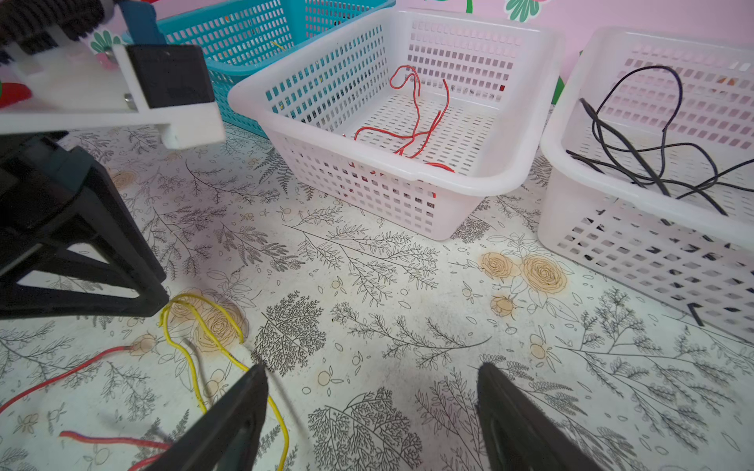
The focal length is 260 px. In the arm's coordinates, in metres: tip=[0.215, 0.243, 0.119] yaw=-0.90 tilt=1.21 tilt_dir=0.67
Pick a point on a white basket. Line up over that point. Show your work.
White basket: pixel (326, 87)
Where the gripper would land: (372, 429)
Error right in the picture ≈ -0.055 m
Error up in the picture ≈ 0.328 m
Picture right, in the arm's axes = (cos(yaw), sin(yaw)) = (cos(-0.90), sin(-0.90)) = (0.622, -0.783)
Picture up, in the arm's axes = (-sin(yaw), cos(yaw)) = (0.783, 0.622)
Move = error right × picture right + error up × picture up = -0.055 × (0.622, -0.783) + 0.328 × (0.783, 0.622) = (0.223, 0.247) m
New position = tip + move = (0.215, 0.243) + (0.223, 0.247) = (0.438, 0.490) m
Length of the move = √(0.223² + 0.247²) = 0.333 m
Lined up already (within 0.02 m)? 0.333 ≥ 0.02, so no
